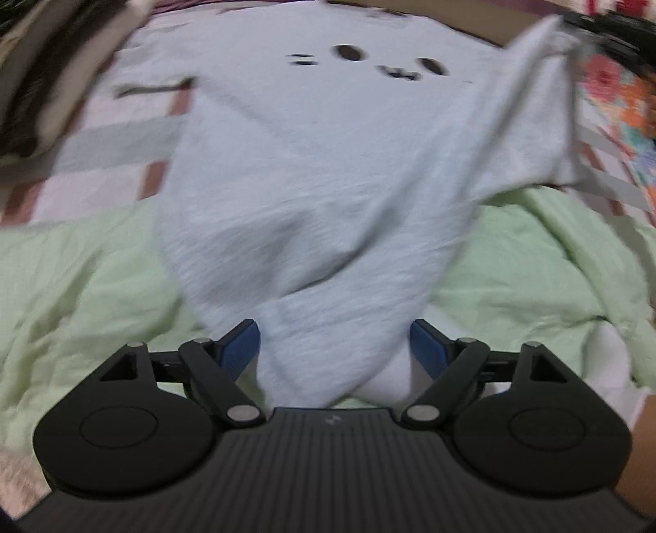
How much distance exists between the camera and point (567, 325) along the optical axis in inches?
7.69

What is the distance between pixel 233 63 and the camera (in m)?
0.283

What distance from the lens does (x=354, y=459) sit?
0.156 feet

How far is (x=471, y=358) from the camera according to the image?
87 millimetres

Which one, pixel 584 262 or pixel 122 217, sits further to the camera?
pixel 584 262

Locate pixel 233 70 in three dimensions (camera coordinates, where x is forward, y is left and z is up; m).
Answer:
(0.277, 0.107, 0.198)

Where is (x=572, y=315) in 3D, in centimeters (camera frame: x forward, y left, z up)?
(19.4, -19.9, -5.2)

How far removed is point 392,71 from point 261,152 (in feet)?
0.689

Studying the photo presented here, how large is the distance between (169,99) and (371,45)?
264 millimetres

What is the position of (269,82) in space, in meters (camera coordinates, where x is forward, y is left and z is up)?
(0.272, 0.063, 0.173)

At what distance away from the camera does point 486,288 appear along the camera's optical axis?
0.191 meters

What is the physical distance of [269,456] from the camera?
0.157 ft

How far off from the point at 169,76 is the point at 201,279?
266 millimetres

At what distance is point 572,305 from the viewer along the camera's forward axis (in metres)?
0.193

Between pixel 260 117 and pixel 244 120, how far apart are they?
0.015 m

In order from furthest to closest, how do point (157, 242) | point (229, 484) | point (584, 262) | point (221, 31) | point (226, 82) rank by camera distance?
point (221, 31)
point (226, 82)
point (584, 262)
point (157, 242)
point (229, 484)

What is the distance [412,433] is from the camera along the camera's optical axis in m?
0.054

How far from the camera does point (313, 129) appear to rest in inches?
9.74

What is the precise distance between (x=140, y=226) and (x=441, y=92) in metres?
0.341

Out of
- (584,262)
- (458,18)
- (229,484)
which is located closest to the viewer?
(229,484)

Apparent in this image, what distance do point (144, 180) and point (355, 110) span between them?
0.655ft

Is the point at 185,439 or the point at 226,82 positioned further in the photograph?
the point at 226,82

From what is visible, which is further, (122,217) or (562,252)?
(562,252)
